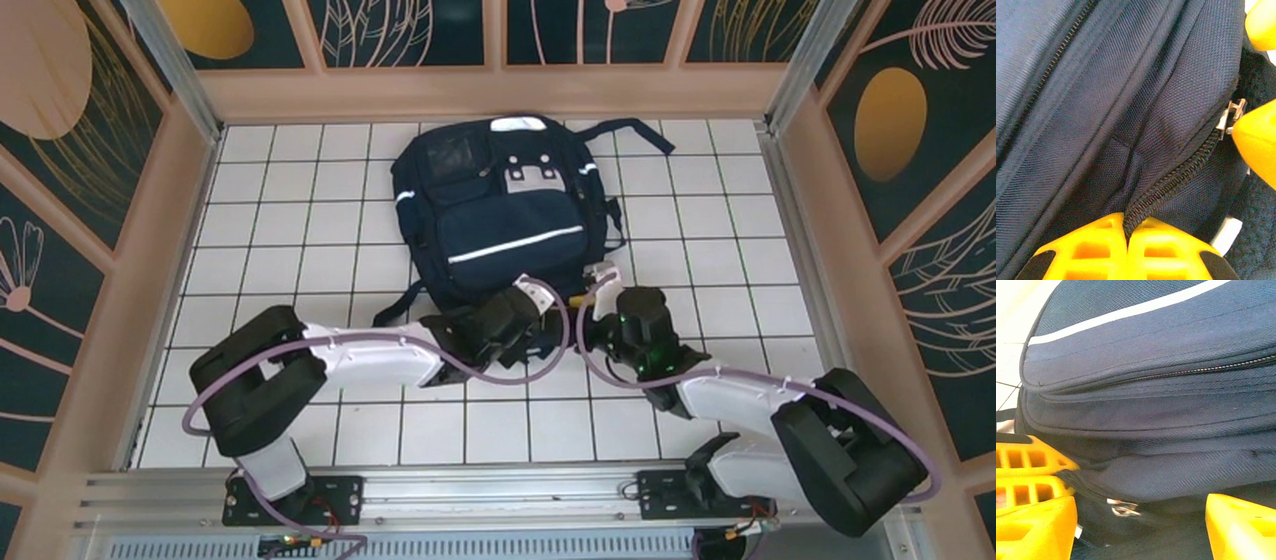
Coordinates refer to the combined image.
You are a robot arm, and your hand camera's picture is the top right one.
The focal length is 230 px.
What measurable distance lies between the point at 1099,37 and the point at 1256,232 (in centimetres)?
10.6

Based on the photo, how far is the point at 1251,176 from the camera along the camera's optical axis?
104mm

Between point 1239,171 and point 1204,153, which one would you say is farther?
point 1239,171

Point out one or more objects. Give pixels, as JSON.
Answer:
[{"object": "metal zipper slider", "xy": [1229, 116]}]

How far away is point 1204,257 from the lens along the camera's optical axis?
0.06 meters

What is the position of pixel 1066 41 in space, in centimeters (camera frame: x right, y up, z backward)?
(-2.8, 3.9, -9.0)

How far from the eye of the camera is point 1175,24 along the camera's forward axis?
9.6 centimetres

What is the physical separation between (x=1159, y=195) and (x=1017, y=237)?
2.39 inches

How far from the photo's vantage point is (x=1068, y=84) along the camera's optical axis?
9.5 centimetres

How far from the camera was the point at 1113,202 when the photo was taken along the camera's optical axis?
9.7cm

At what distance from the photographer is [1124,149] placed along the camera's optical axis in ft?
0.32

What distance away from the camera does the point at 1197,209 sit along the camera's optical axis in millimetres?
98

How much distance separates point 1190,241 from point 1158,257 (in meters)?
0.01

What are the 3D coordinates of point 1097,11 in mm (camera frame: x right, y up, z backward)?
(-15, 51, -91)

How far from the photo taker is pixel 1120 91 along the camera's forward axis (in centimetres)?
9.4
